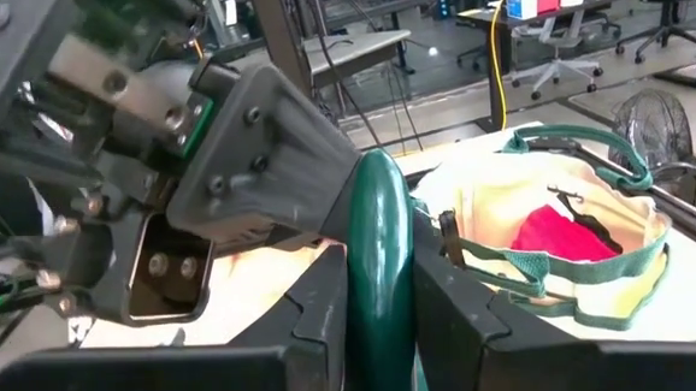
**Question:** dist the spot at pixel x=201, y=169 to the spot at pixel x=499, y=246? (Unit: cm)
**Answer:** 35.2

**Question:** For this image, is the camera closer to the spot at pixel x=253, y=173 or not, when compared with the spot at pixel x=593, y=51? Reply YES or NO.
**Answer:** YES

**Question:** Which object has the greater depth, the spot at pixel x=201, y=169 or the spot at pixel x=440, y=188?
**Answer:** spot at pixel x=440, y=188

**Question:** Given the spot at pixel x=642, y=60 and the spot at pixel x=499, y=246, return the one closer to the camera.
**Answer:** spot at pixel x=499, y=246

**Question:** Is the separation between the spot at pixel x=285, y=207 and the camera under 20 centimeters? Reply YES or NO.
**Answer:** YES

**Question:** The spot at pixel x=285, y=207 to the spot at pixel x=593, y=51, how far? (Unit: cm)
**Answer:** 411.5

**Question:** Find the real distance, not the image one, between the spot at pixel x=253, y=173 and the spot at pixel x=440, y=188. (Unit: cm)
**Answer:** 27.3

